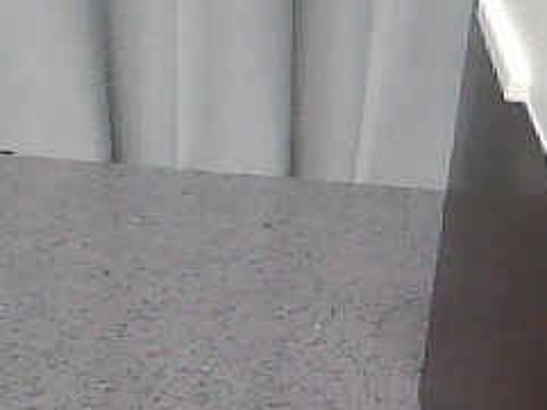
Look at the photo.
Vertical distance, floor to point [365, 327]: 0 millimetres
